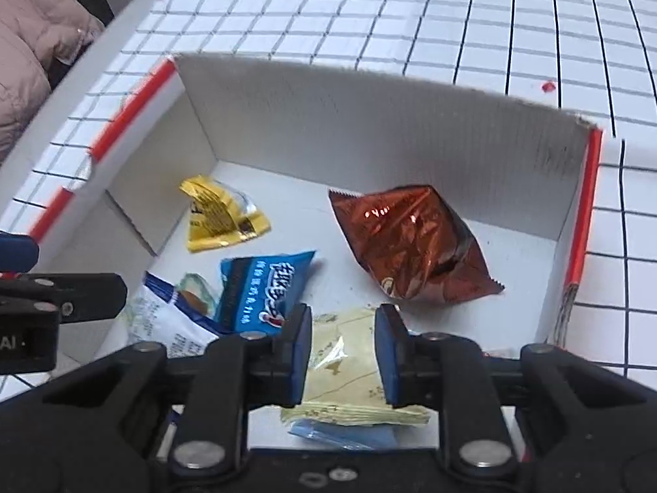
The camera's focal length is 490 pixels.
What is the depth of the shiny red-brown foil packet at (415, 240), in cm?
28.4
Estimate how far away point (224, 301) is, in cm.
28.3
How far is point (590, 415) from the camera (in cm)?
6.2
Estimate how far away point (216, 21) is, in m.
0.549
